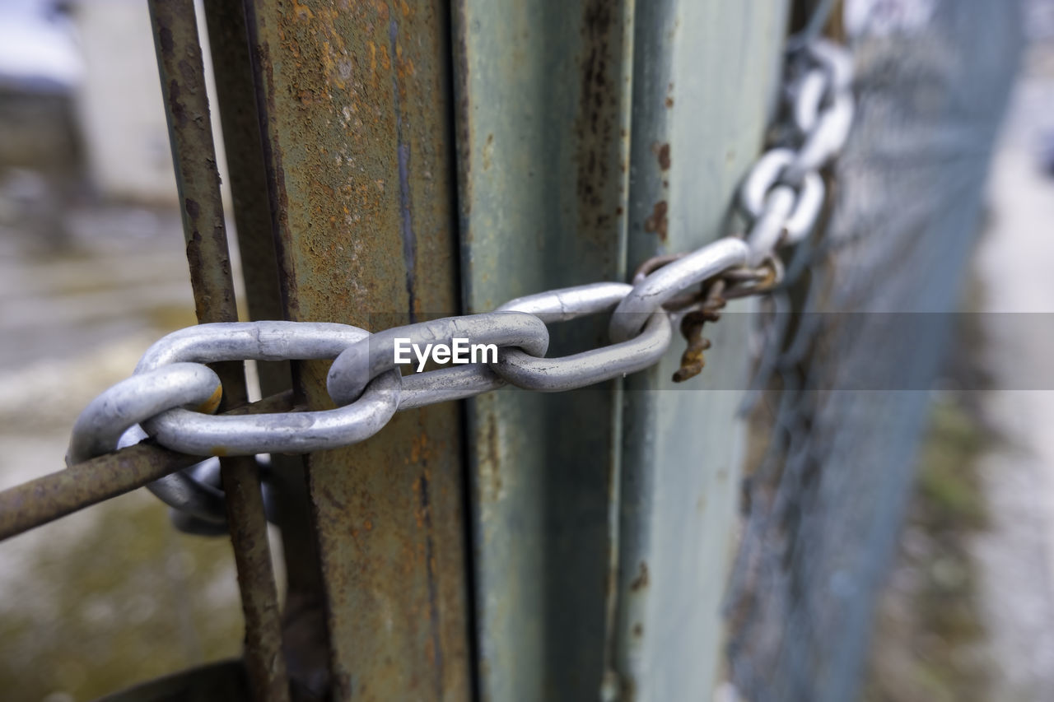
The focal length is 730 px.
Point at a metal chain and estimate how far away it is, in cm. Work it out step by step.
Location: (515, 323)
Endpoints: (72, 461), (846, 134)
Apparent size = √((846 - 72)² + (461 - 134)²) = 840 px
Actual size ≈ 22.0 cm
Distance = focal length · actual size / apparent size = 730 · 22.0 / 840 = 19.1 cm
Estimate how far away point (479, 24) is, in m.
0.217
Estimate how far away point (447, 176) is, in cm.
22.7
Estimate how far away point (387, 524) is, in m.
0.236
